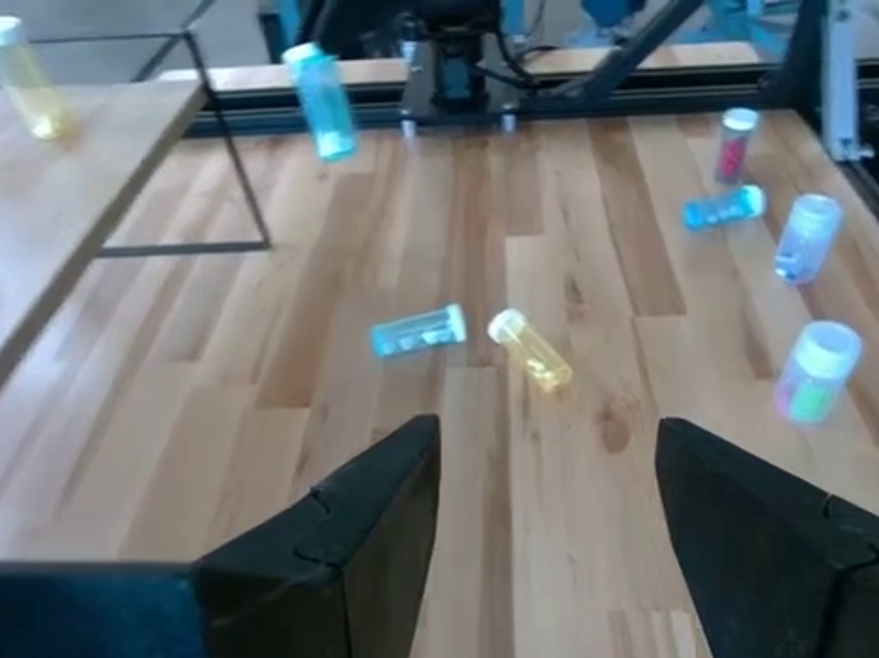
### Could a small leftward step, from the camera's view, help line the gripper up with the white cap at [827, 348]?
No

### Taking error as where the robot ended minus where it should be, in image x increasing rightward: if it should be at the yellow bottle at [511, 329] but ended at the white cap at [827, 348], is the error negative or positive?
Positive

